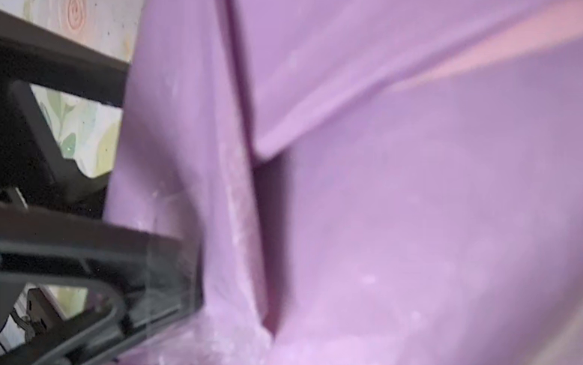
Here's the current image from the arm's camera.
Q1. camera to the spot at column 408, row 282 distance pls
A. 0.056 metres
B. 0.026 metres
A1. A

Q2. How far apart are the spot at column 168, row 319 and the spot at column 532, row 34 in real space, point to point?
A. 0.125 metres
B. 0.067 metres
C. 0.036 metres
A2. B

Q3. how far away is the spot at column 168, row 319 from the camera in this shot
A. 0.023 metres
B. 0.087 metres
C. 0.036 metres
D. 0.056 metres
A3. B

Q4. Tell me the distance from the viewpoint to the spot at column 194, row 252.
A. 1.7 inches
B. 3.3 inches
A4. B

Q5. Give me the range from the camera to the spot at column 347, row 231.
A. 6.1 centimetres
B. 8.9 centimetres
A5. A

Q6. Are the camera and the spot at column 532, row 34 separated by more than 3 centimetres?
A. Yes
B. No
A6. A

